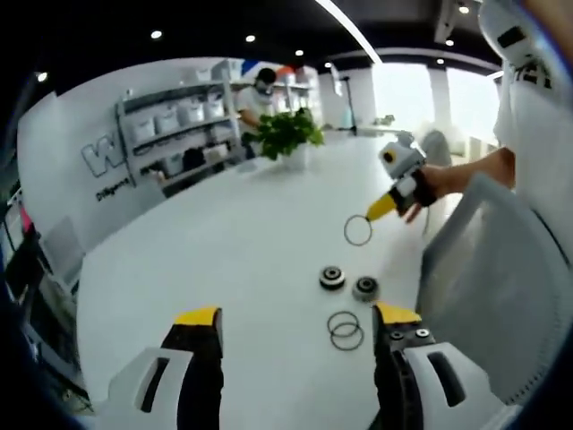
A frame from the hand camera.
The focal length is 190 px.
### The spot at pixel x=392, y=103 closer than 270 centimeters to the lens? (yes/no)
no

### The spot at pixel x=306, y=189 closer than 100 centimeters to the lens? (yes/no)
yes

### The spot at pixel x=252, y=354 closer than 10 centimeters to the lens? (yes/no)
no

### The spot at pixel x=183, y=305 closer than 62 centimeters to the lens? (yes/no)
yes

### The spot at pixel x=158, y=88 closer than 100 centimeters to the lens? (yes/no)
no

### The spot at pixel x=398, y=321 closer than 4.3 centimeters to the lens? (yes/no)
no

